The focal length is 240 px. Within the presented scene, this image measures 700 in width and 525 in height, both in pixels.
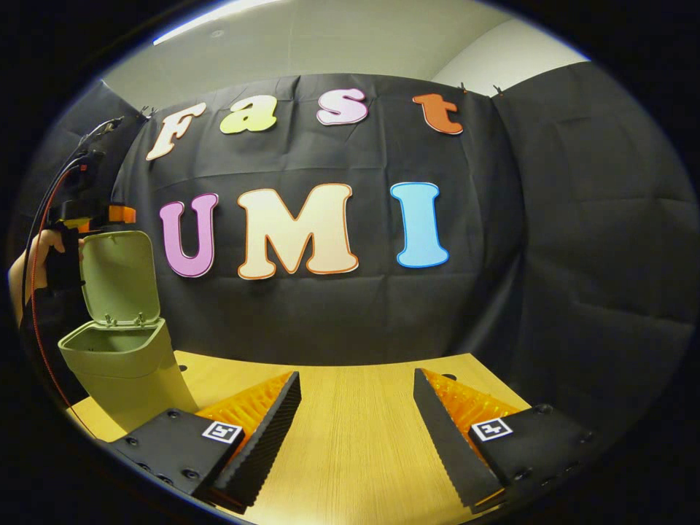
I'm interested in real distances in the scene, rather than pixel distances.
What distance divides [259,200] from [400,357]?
75.4 centimetres

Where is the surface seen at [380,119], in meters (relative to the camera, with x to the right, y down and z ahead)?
(0.107, -0.613, 0.719)

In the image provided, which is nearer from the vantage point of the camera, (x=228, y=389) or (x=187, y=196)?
(x=228, y=389)

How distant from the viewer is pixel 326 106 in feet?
2.34

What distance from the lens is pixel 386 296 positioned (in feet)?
2.31

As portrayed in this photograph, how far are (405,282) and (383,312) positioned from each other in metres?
0.13

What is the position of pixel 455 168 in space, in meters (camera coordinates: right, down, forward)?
(0.378, -0.389, 0.722)

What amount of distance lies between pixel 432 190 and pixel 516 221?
38.5 cm

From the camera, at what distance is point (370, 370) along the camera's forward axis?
67.6 cm

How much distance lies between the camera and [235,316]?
699 millimetres

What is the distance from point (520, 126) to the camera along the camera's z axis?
2.195ft

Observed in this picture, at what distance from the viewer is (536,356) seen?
629 millimetres

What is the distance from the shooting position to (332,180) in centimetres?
70.9

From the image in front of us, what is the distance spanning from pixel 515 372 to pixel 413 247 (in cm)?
78.5

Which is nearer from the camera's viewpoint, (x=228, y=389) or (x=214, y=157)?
(x=228, y=389)

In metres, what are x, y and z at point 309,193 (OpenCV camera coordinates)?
(-0.130, -0.249, 0.705)

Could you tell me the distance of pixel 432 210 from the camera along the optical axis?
0.70m

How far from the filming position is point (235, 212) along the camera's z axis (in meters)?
0.68

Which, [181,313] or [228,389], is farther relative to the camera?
[181,313]

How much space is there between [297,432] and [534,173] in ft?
4.04

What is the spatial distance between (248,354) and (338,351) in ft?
1.07
